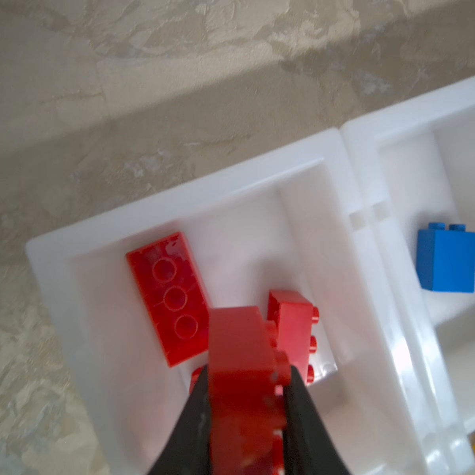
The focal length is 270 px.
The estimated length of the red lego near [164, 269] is 6.4cm.
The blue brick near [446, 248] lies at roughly 17.3cm from the camera.
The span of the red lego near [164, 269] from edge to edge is 3.2cm.
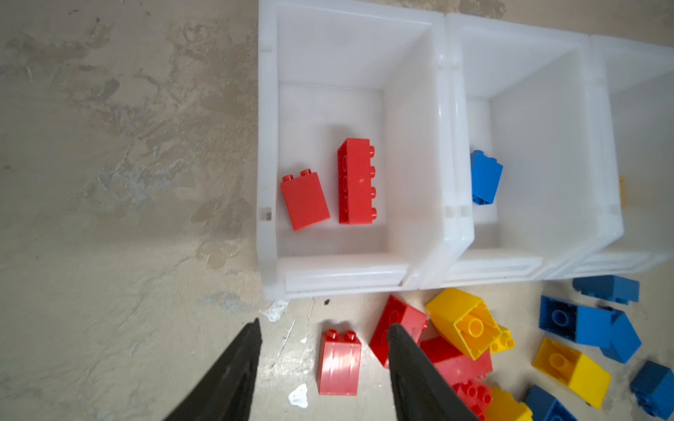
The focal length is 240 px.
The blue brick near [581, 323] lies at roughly 21.2cm from the camera.
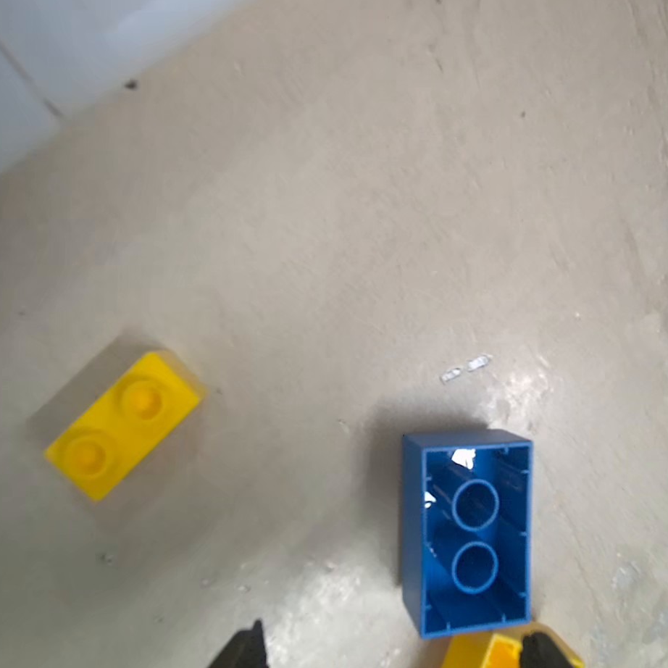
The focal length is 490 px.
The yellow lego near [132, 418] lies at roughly 10.8cm from the camera.
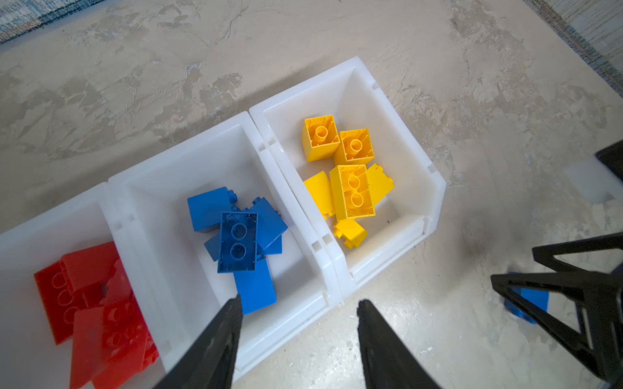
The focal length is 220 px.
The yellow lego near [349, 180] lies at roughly 21.8cm from the camera.
